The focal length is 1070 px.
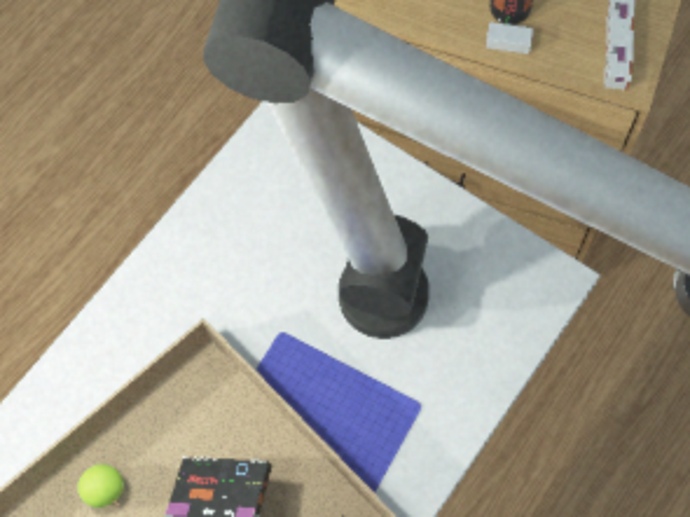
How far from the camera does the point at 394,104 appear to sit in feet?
3.43

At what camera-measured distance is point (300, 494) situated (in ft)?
4.98

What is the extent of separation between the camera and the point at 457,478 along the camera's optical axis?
1.52 m

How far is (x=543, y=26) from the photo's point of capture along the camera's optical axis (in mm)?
1962

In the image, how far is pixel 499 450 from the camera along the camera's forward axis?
2.46m

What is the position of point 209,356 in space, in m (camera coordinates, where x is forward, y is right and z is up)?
(1.608, -0.200, -0.147)

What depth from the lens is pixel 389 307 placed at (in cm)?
151.6

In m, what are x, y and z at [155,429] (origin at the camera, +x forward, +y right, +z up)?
(1.565, -0.274, -0.248)

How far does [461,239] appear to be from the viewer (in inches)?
66.07

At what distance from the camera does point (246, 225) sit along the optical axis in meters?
1.70

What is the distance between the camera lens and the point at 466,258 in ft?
5.46
